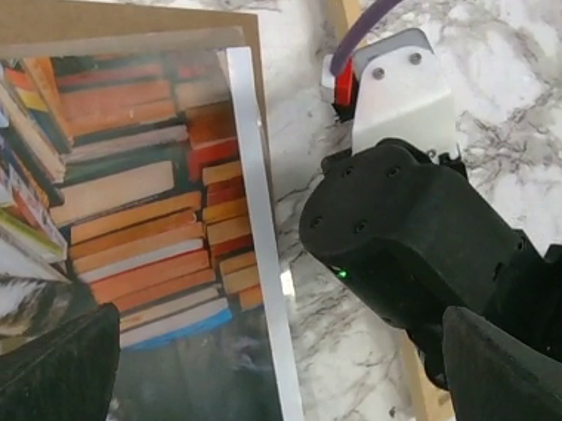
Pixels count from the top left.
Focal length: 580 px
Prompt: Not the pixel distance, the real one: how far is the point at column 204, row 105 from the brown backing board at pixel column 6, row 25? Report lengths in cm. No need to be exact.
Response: That's roughly 12 centimeters.

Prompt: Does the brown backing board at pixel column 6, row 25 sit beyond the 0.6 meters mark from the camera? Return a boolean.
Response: False

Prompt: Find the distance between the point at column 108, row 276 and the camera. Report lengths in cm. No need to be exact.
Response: The camera is 36 centimeters from the point at column 108, row 276.

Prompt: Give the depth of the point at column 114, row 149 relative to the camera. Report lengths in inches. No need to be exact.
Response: About 14 inches from the camera.

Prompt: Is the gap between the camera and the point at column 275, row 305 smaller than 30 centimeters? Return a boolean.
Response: False

